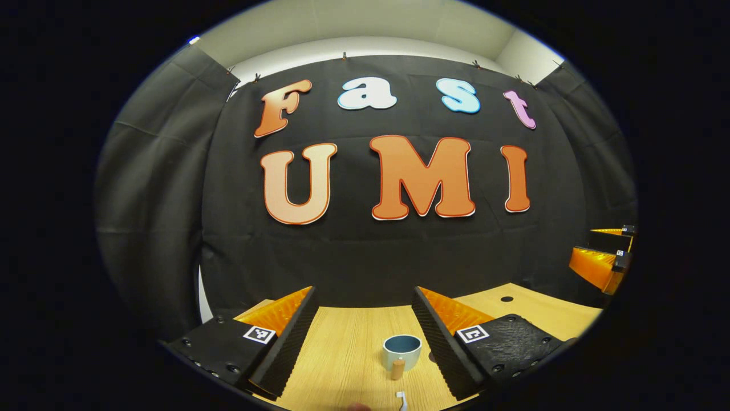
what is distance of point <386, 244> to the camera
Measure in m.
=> approx. 0.606 m
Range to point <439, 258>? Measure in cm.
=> approx. 60.1 cm
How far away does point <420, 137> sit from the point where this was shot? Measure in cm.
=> approx. 57.0 cm
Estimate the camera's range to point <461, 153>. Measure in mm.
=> approx. 563 mm
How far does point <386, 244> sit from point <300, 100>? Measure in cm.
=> approx. 71.7 cm
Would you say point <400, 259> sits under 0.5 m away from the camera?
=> no
